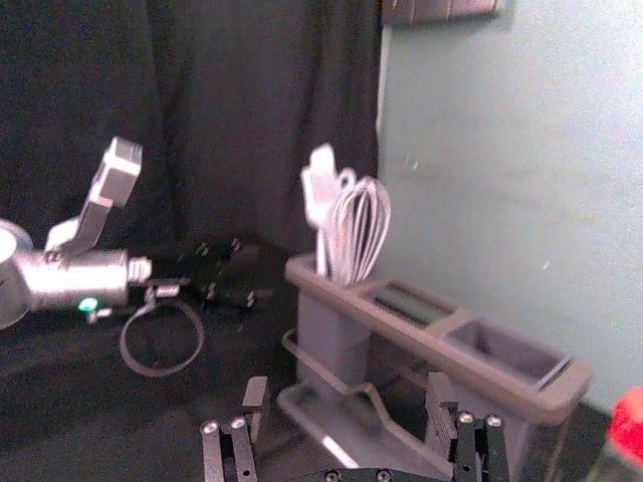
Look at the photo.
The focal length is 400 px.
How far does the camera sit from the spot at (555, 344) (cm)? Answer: 74.8 centimetres.
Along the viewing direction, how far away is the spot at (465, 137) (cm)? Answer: 80.7 centimetres.
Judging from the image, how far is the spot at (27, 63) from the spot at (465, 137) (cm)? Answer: 78.5 centimetres.
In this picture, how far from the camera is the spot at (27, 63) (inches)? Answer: 24.4 inches.
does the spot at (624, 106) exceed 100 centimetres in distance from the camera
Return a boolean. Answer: False
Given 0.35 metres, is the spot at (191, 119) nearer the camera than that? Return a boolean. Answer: False
